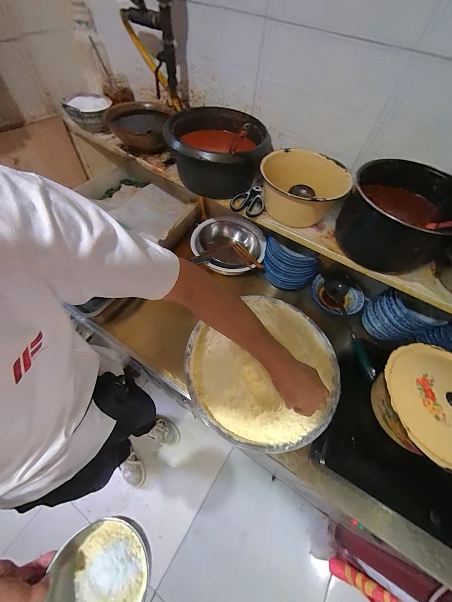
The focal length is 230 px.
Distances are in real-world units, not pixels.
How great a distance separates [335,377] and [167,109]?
3.175ft

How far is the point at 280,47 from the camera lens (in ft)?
1.603

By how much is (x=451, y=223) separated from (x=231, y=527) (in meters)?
1.440

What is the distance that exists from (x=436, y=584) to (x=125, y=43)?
1.771m

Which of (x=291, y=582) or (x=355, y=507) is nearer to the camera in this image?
(x=355, y=507)

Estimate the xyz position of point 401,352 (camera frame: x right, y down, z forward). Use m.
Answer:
(0.390, 0.115, 0.506)

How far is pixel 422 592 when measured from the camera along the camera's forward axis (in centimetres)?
66.6

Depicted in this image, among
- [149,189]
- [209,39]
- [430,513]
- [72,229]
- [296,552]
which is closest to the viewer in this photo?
[72,229]

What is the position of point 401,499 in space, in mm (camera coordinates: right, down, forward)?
(366, 414, 476)

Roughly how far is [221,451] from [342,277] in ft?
3.547

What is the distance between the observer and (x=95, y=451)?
1.667ft

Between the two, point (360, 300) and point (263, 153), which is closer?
point (263, 153)

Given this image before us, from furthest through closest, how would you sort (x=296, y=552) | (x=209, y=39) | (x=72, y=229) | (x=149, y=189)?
1. (x=296, y=552)
2. (x=149, y=189)
3. (x=209, y=39)
4. (x=72, y=229)

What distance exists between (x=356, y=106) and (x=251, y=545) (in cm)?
167.4

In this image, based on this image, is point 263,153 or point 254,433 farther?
point 263,153

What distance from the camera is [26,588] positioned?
317mm

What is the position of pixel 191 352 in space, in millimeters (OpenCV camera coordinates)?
(-84, 127, 559)

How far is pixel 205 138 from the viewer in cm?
64.6

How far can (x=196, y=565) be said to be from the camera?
99.8 centimetres

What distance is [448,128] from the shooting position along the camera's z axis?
497mm

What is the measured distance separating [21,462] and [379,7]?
94.5 cm

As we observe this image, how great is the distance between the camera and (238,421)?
49.3 cm

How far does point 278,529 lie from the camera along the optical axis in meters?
1.098
